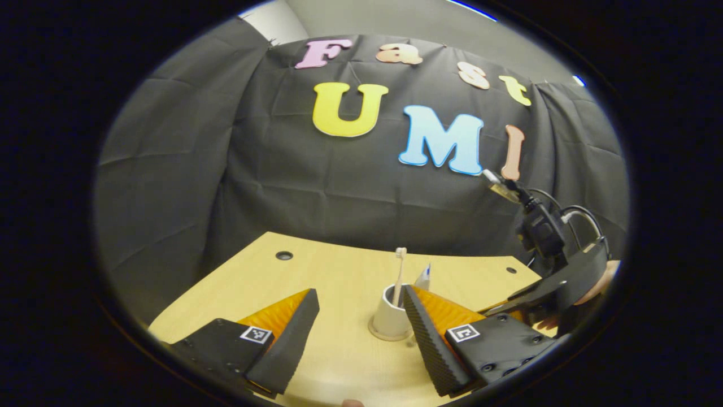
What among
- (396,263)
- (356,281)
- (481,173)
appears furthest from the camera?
(481,173)

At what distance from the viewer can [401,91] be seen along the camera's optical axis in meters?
0.741

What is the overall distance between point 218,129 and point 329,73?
28.04 inches

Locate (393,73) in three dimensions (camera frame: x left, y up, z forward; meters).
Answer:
(-0.171, 0.823, 0.719)

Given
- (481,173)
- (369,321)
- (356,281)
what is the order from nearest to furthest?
(369,321)
(356,281)
(481,173)

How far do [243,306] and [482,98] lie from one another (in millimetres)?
1409

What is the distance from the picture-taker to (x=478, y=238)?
2.758ft

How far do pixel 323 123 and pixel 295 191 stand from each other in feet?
1.356

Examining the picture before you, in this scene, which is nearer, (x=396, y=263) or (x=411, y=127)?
(x=396, y=263)

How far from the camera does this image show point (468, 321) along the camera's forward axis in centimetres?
7.2

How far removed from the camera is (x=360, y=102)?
0.771m

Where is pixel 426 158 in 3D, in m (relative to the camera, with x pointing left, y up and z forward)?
(-0.306, 0.262, 0.799)

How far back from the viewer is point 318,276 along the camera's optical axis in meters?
0.508

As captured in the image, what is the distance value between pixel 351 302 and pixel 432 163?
0.743 m

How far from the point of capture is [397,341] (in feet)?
0.934

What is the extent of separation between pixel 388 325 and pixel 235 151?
3.705 ft

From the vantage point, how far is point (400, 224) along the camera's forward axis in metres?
0.868

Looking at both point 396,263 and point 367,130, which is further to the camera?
point 367,130

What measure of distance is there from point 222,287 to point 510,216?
4.369ft

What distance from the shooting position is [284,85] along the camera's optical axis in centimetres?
74.5

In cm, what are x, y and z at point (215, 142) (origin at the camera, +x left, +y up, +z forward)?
(79.9, 40.0, 67.9)

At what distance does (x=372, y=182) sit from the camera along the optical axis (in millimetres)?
843
